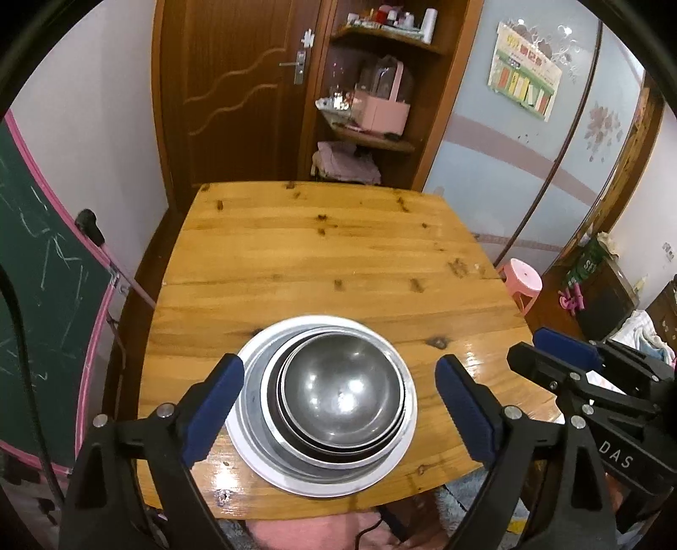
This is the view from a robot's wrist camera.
Operator: does the surface at (x=180, y=201) sit further than 25 inches away from the lens
Return a boolean.
Robot: true
Operator: what is distance of the surface at (x=161, y=251) to the camera
Report lengths in inches. No need to be exact.
Robot: approximately 49 inches
Operator: Looking at this photo, is the surface at (x=477, y=218) farther from the camera than the surface at (x=249, y=298)? Return a boolean.
Robot: true
Operator: Find which of the surface at (x=476, y=282) and the surface at (x=320, y=146) lies farther from the camera.
Robot: the surface at (x=320, y=146)
Operator: If I drew a straight line from the surface at (x=338, y=75) to the surface at (x=180, y=201), how long would it be, in inches? No need to be exact.
Robot: approximately 48 inches
Operator: What's the camera depth reading for the surface at (x=338, y=75), in inches? No need to be exact.
Robot: approximately 40 inches
